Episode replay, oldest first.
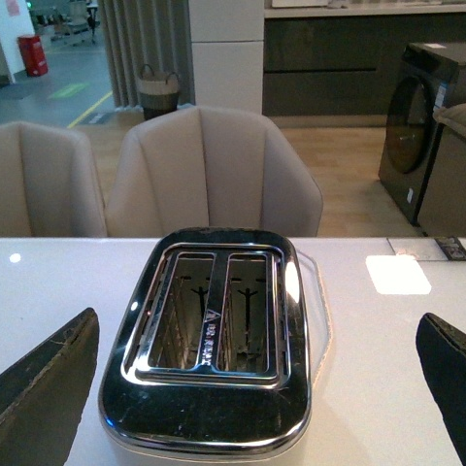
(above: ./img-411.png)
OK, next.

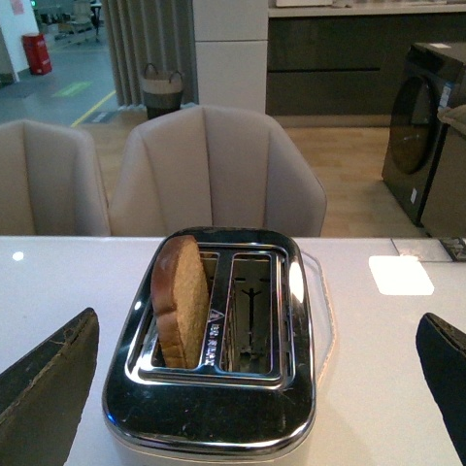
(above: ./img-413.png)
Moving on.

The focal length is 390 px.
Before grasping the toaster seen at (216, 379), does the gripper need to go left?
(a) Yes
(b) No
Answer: (a) Yes
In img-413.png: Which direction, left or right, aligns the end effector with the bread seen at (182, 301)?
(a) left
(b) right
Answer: (a) left
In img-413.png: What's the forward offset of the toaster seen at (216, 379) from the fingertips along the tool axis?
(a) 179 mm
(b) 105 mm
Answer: (b) 105 mm
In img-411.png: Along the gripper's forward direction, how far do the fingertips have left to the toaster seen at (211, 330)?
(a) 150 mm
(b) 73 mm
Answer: (a) 150 mm
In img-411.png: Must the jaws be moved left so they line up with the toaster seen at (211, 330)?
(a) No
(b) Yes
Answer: (b) Yes
